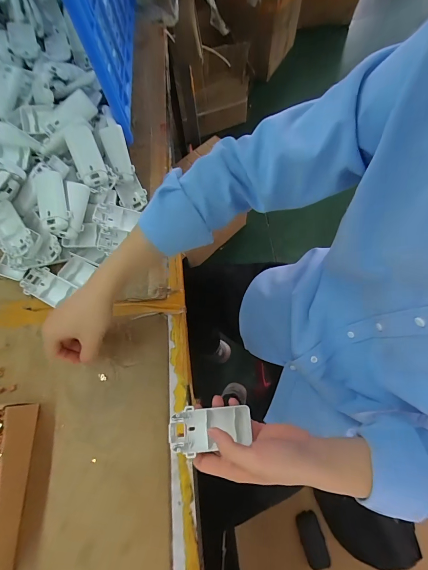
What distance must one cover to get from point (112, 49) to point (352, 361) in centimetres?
66.3

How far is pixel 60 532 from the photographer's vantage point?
381 millimetres

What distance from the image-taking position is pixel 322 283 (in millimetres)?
463

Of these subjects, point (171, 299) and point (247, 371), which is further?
point (247, 371)

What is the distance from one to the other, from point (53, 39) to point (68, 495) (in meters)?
0.778

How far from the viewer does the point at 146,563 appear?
377 mm

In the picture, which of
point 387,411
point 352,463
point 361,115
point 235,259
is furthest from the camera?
point 235,259

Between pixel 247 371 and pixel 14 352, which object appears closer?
pixel 14 352

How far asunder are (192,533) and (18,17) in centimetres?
88.3

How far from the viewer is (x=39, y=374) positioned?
44.0cm

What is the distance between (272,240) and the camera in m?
1.207

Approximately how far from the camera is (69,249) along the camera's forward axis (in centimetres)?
47.7

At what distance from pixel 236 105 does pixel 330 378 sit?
141.4cm

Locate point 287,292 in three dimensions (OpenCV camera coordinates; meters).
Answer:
(0.136, 0.013, 0.531)

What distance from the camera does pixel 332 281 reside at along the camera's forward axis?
45.4 centimetres

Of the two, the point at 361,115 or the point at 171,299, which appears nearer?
the point at 361,115

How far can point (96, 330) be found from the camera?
37.2cm

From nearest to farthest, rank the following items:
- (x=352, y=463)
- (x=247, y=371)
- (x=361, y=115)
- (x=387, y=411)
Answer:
(x=361, y=115) < (x=352, y=463) < (x=387, y=411) < (x=247, y=371)

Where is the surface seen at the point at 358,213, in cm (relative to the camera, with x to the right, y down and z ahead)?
(15.1, -7.6, 30.2)

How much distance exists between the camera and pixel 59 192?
459mm

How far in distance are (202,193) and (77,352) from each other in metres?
0.274

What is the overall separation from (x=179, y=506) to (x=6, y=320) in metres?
0.384

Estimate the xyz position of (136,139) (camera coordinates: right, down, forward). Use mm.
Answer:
(-150, -281, 555)
